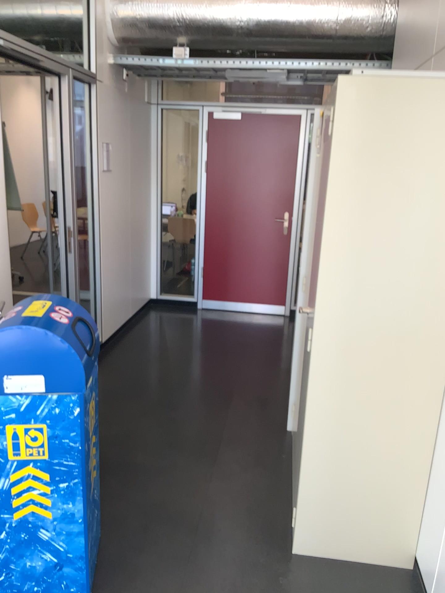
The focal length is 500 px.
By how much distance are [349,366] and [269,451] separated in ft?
3.81

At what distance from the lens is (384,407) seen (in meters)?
1.93

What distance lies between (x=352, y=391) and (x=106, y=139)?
3072 mm

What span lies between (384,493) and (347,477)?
163mm

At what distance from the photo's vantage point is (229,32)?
3.76m

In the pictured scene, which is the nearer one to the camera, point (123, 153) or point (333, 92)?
point (333, 92)

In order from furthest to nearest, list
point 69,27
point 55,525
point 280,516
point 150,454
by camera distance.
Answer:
point 69,27, point 150,454, point 280,516, point 55,525

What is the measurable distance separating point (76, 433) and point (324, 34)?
3.36m

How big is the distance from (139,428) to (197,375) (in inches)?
34.8

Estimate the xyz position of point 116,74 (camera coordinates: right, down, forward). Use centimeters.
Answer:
(-91, -186, 421)

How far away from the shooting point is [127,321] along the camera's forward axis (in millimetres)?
4875

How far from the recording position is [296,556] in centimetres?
212

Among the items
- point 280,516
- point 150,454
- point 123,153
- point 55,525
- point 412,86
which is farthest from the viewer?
point 123,153

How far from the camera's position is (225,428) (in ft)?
10.1

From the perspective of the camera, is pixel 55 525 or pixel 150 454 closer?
pixel 55 525

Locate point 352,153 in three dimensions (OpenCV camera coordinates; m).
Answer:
(0.44, -0.48, 1.71)

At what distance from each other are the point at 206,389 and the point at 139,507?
1.33 meters

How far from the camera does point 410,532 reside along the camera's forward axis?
6.71 feet

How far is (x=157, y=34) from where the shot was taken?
12.8 feet

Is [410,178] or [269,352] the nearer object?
[410,178]

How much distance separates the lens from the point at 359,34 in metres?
3.63

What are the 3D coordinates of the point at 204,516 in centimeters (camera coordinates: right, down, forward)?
(-9, 103, 232)

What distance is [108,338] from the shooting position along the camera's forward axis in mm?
4449
